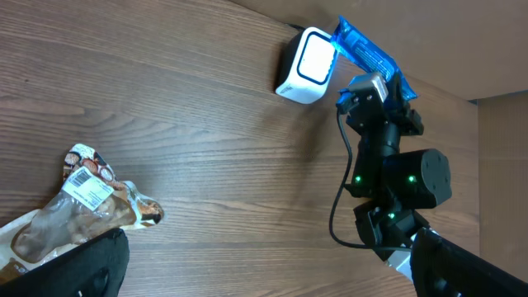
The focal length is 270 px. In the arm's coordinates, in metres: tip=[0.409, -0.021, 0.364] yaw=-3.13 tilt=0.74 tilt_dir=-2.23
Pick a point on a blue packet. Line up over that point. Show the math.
Blue packet: at (352, 44)
Going straight down, the gripper lands at: (147, 190)
Offset right in the picture ≈ 0.285 m
Offset up in the picture ≈ 0.242 m
Picture right, in the arm's axes = (cos(yaw), sin(yaw)) = (cos(-3.13), sin(-3.13)) = (-1.000, -0.012)
Picture up, in the arm's axes = (-sin(yaw), cos(yaw)) = (0.012, -1.000)
Move = offset right × picture right + offset up × picture up = 0.285 × (-1.000, -0.012) + 0.242 × (0.012, -1.000) = (-0.282, -0.245) m
Goal = tip + move = (0.409, -0.021) + (-0.282, -0.245) = (0.127, -0.266) m
Distance to move = √((-0.282)² + (-0.245)²) = 0.374 m
Already lined up (within 0.02 m)? 0.374 ≥ 0.02, so no
